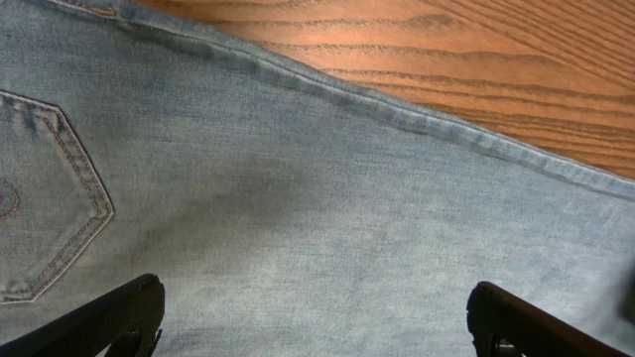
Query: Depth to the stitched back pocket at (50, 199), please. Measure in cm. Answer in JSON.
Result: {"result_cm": 17.9}
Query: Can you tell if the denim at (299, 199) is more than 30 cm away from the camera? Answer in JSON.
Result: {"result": false}
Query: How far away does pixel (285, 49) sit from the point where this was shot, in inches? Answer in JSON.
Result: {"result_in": 7.1}
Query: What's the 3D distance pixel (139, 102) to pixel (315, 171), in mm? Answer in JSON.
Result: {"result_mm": 107}
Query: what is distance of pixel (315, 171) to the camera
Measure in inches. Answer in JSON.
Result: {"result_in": 8.2}
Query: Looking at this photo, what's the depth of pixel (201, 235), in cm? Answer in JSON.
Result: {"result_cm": 20.5}
